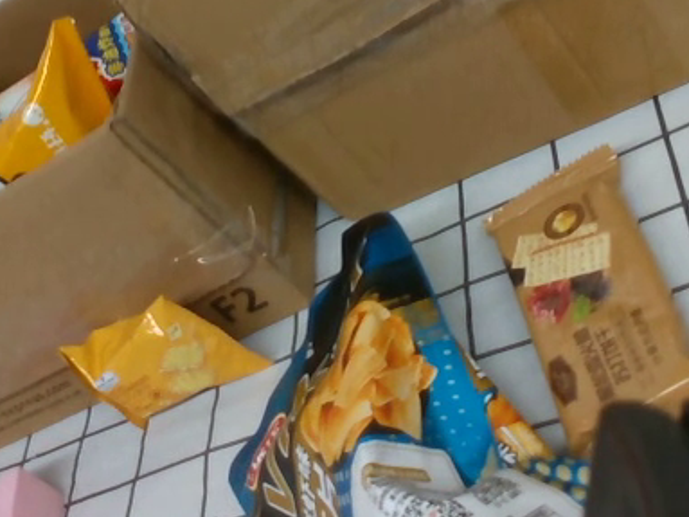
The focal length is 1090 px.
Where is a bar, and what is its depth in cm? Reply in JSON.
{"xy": [590, 301], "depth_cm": 41.2}
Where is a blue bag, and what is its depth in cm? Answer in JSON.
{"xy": [384, 417], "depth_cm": 37.8}
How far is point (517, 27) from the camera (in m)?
0.45
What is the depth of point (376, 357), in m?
0.40
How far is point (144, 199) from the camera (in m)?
0.49
